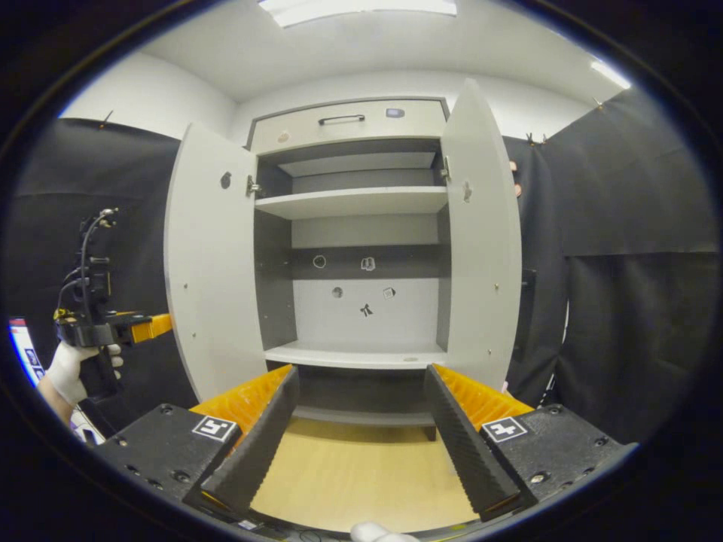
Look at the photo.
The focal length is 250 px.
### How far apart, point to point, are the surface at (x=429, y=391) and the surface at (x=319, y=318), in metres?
0.626 metres or so.

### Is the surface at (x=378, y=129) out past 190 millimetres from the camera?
yes

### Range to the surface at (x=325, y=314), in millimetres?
About 716 millimetres.

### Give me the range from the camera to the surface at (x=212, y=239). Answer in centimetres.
Somewhere near 38.0 centimetres.

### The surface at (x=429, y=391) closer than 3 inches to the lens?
no

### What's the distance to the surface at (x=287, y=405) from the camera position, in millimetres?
That's 109 millimetres.

